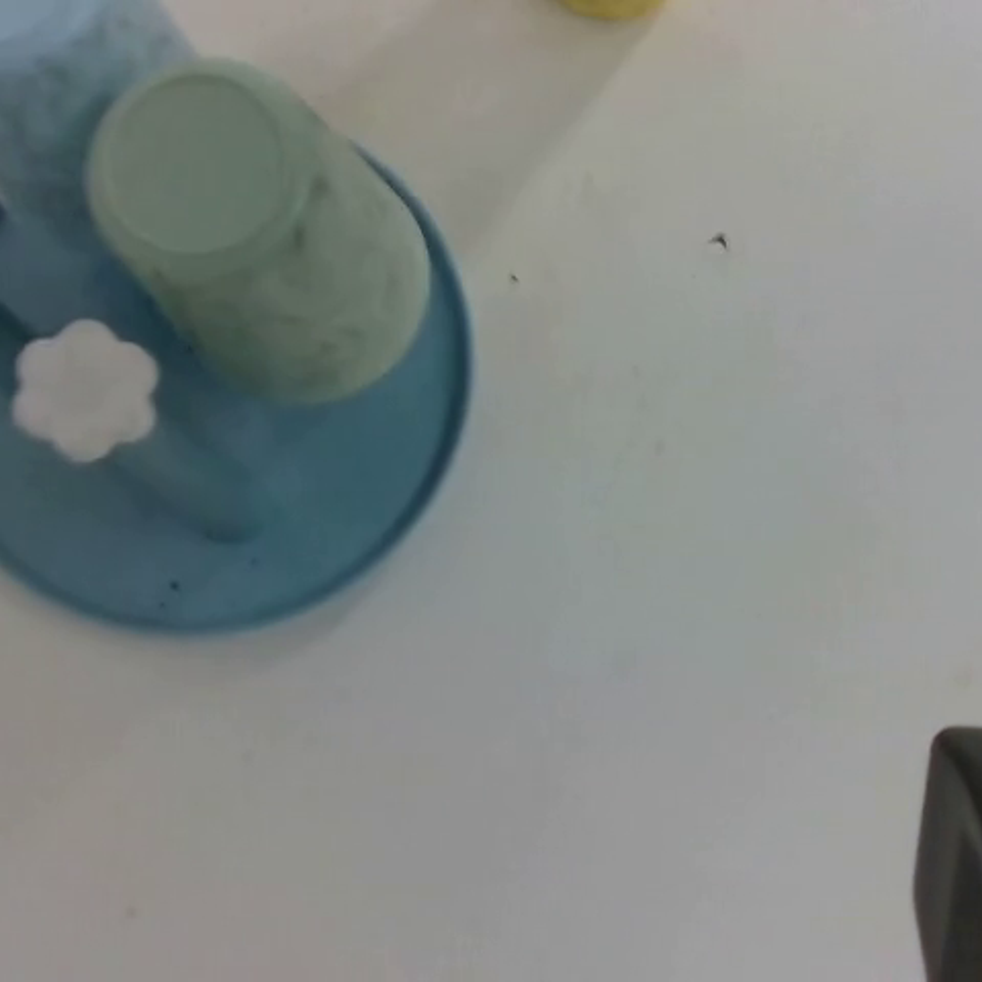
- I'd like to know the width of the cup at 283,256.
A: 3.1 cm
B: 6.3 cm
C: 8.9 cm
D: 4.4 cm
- B
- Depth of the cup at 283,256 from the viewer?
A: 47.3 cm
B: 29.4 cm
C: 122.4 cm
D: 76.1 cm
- B
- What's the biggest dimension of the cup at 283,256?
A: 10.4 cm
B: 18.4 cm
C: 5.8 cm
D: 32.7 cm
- A
